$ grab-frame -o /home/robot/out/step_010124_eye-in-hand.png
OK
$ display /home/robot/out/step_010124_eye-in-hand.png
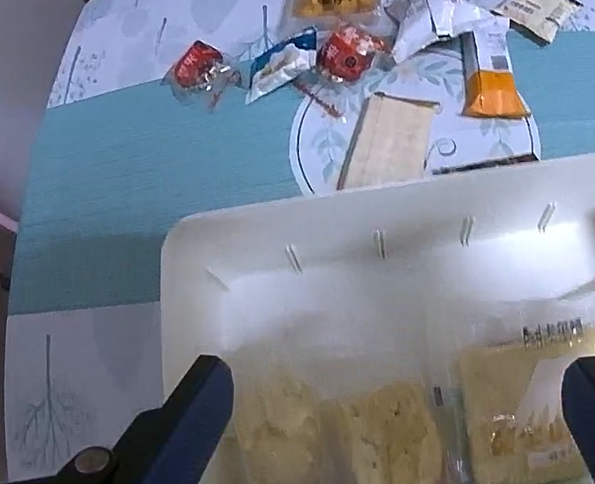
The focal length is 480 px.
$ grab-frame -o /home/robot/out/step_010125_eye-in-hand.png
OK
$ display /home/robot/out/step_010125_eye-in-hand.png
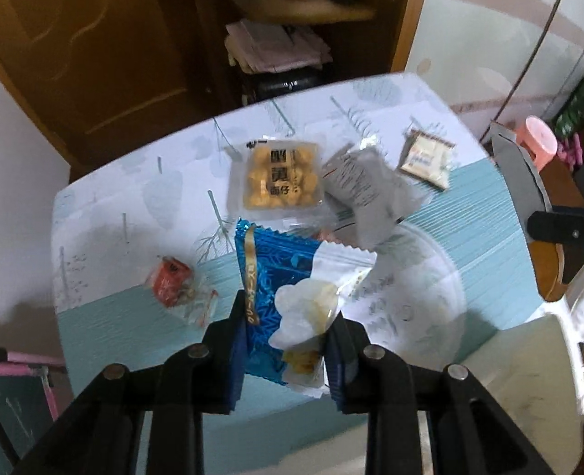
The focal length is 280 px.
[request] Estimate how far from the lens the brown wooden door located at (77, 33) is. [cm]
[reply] I'd say 58.3 cm.
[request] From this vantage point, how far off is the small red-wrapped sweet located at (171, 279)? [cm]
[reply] 25.5 cm from the camera.
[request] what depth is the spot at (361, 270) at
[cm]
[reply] About 9.3 cm from the camera.
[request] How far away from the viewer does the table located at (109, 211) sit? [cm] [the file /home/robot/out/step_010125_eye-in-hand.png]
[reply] Close to 31.7 cm.
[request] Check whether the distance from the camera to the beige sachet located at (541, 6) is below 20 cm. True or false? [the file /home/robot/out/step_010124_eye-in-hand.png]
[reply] False
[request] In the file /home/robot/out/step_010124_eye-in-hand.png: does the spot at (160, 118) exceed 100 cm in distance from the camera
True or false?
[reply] False
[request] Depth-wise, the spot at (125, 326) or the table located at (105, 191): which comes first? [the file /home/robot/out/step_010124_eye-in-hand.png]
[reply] That would be the spot at (125, 326).
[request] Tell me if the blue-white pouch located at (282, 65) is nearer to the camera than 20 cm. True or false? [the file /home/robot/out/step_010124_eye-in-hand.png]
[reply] False
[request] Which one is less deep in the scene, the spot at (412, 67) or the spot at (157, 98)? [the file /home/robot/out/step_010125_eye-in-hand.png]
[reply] The spot at (412, 67) is closer to the camera.
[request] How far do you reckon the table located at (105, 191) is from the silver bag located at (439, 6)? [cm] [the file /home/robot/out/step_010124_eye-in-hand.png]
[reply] About 33.3 cm.
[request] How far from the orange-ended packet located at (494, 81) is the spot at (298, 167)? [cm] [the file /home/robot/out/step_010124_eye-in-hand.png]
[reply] Somewhere around 18.0 cm.
